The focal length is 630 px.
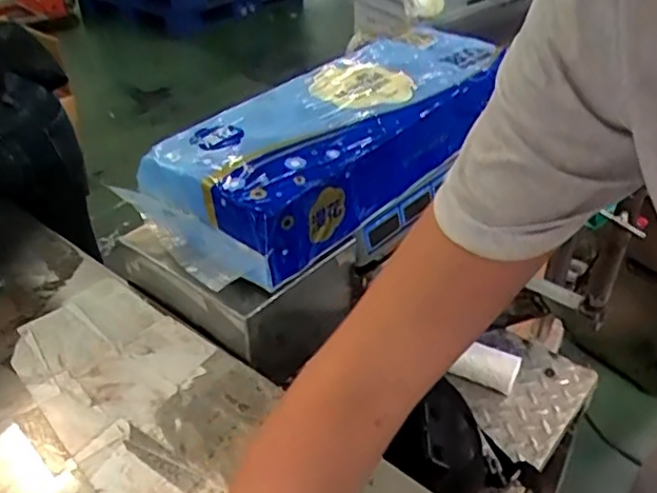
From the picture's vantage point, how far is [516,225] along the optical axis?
30.4 centimetres

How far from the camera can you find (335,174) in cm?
71.4

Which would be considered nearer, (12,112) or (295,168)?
(295,168)

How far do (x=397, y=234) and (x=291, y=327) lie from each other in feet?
0.704

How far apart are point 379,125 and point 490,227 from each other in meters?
0.501

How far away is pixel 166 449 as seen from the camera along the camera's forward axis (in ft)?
2.071

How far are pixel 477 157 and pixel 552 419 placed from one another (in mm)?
816

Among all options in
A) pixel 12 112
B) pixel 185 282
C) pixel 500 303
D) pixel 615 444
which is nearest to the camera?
pixel 500 303

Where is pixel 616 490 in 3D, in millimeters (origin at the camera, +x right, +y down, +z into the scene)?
(619, 524, 1361)

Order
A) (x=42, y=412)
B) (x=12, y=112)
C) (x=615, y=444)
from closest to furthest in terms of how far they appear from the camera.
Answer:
(x=42, y=412)
(x=12, y=112)
(x=615, y=444)

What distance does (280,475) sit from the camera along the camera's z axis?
355mm

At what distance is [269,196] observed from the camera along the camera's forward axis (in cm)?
65.6

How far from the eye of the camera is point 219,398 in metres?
0.675

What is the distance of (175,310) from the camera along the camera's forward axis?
788 millimetres

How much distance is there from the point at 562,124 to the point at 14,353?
0.665 meters

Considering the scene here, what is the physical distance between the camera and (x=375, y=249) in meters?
0.861

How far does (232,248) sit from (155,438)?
209 millimetres

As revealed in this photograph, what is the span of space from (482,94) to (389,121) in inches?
8.74

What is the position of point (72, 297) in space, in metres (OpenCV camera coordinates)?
(-0.321, 0.064, 0.793)

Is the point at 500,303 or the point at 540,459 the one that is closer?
the point at 500,303

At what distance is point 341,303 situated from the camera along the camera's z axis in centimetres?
86.3

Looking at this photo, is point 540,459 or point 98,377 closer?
point 98,377

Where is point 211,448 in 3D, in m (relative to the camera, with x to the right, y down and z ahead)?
(-0.116, 0.200, 0.629)
